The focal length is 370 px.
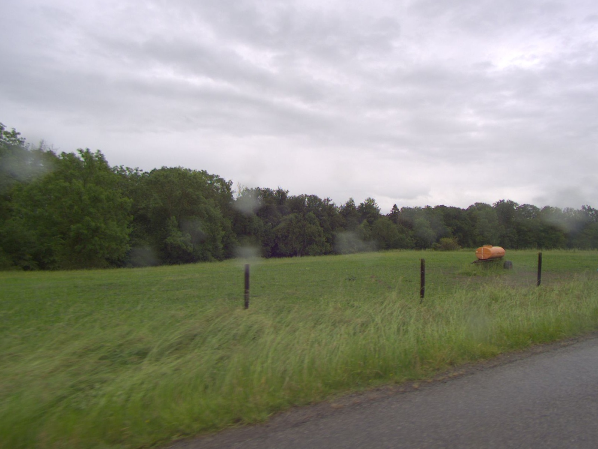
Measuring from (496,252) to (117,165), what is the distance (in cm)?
6598

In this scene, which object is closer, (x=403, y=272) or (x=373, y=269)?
(x=403, y=272)

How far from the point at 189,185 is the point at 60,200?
3374 cm

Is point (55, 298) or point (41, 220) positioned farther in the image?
point (41, 220)

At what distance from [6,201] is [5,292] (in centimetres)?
4179

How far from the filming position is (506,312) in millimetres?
7469

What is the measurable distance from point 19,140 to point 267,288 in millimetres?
61236

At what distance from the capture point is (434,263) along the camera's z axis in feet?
86.2

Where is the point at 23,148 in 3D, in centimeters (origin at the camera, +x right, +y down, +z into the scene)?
(-4243, -1125, 5602)

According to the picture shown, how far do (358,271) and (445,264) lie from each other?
9354 millimetres

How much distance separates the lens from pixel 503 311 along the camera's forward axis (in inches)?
291

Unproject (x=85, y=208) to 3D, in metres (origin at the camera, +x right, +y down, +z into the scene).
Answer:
(-20.71, -1.50, 35.33)

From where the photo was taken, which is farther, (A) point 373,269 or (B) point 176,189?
(B) point 176,189

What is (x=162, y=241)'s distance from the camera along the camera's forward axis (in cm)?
6843

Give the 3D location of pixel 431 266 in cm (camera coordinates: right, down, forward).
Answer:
(860, 264, 2413)

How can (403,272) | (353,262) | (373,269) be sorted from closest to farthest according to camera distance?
1. (403,272)
2. (373,269)
3. (353,262)

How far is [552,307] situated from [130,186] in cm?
6805

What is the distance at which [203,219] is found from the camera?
6901 cm

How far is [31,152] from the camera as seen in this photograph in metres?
63.6

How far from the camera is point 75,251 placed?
37.6 metres

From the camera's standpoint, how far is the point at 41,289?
43.8 ft

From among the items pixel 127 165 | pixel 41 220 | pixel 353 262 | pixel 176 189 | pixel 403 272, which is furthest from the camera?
pixel 127 165

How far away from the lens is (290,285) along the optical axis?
14.4 metres
